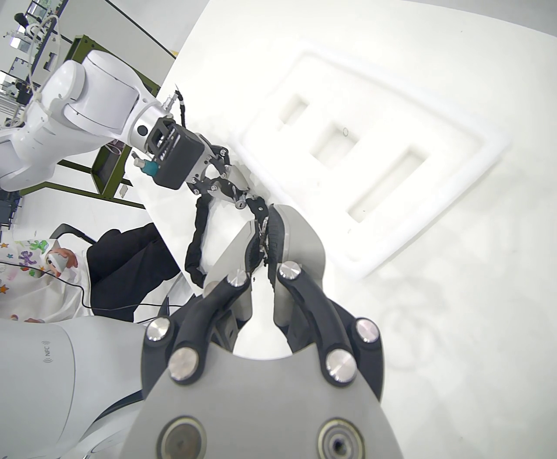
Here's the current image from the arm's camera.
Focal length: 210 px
(1) Find the depth of point <53, 211>.
Solution: 115 inches
(2) Next: point <324, 70> or point <223, 318>, which is closer to the camera?
Solution: point <223, 318>
(3) Give the depth of point <127, 368> relative to the camera.
Solution: 15 inches
(4) Order point <470, 305> and point <94, 127> by distance to the camera: which is closest?
Solution: point <470, 305>
